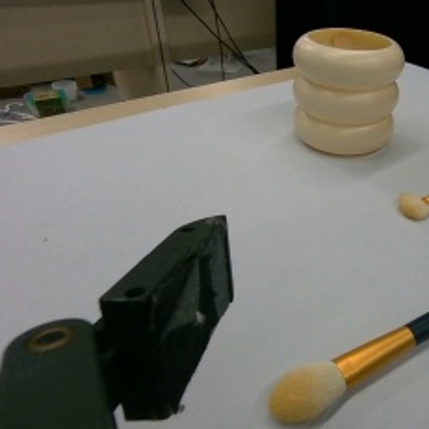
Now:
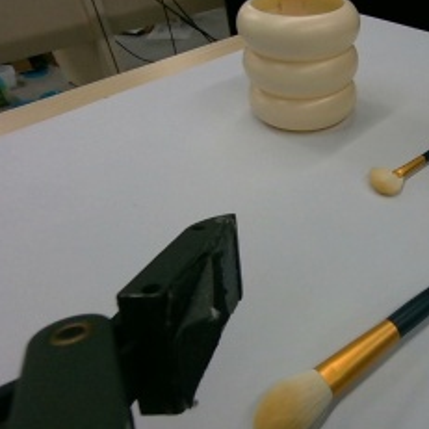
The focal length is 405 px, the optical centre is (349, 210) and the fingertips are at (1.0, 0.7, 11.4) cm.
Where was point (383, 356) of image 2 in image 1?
[398, 360]
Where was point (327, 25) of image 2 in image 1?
[375, 60]
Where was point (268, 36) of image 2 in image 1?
[320, 65]
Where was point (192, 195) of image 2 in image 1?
[227, 200]
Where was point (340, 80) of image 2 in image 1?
[380, 112]
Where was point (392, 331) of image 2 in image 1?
[409, 337]
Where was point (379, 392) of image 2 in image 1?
[391, 393]
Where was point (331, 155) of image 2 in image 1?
[364, 178]
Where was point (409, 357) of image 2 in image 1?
[424, 364]
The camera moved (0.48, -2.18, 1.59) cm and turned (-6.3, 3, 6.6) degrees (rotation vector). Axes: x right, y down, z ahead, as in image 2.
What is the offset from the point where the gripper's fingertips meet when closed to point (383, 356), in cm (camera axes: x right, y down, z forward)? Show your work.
In image 1: (398, 360)
Lens distortion: small
With the camera's turn undone = (398, 360) rotated by (6.3, -3, -6.6) degrees = (389, 305)
Parallax in y = 305 - 356 = -51 px
Pixels from centre = 305 - 210 = 95 px
Depth = (focal length * move down - pixels from centre * move ahead) / parallax = (405 * (-2.18) - 95 * 1.59) / (-51) = (-882.9 - 151.05) / (-51) = -1033.95 / (-51) = 20.3 cm
Right of the camera = (x - centre x) * depth / focal length = (383 - 349) * 20.3 / 405 = 1.7 cm
Down from the camera = (y - centre y) * depth / focal length = (356 - 210) * 20.3 / 405 = 7.3 cm
Offset = (right, down, depth) - fingertips = (1.7, 7.3, 20.3) - (1.0, 0.7, 11.4) = (0.7, 6.6, 8.9) cm
Between the fingers? no
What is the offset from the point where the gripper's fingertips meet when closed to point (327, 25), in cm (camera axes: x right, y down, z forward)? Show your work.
In image 1: (375, 60)
Lens distortion: small, but there's too little parallax to triangulate reliably
Depth ≈ 31.1 cm
Right of the camera = (x - centre x) * depth / focal length = (327 - 349) * 31.1 / 405 = -1.7 cm
Down from the camera = (y - centre y) * depth / focal length = (25 - 210) * 31.1 / 405 = -14.2 cm
Offset = (right, down, depth) - fingertips = (-1.7, -14.2, 31.1) - (1.0, 0.7, 11.4) = (-2.7, -14.9, 19.7) cm
Between the fingers? no
